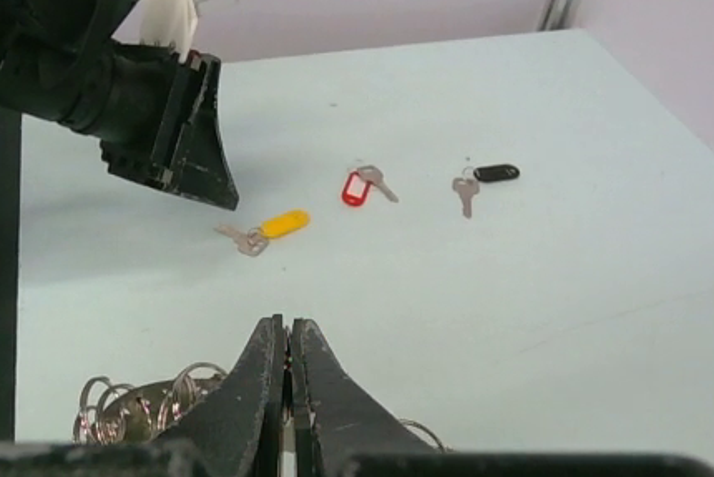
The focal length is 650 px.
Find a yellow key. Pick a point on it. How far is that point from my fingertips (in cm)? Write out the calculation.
Where the fingertips would meet: pixel (289, 332), depth: about 14.9 cm
Yellow key: pixel (296, 220), depth: about 58.9 cm
Forward = object depth - fingertip depth = 58.9 - 14.9 = 44.0 cm
Right of the fingertips: about 0.3 cm
Down from the fingertips: about -5.2 cm
Straight-line distance = sqrt(forward^2 + right^2 + down^2) = sqrt(44.0^2 + 0.3^2 + (-5.2)^2) = 44.3 cm
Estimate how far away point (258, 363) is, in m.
0.112
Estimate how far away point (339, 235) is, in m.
0.585
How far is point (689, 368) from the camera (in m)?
0.506
